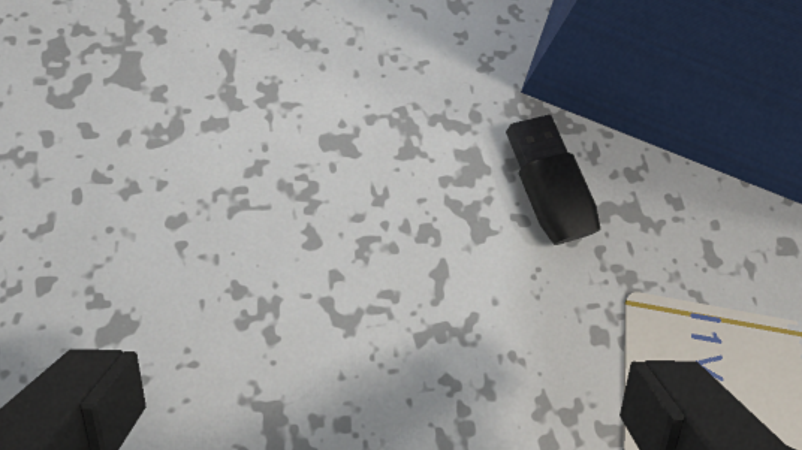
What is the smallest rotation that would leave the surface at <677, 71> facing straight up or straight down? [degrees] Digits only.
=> 90
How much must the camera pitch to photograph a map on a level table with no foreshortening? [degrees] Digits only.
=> 20
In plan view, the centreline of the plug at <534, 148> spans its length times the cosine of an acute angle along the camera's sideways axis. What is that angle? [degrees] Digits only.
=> 72
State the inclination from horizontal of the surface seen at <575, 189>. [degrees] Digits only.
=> 2
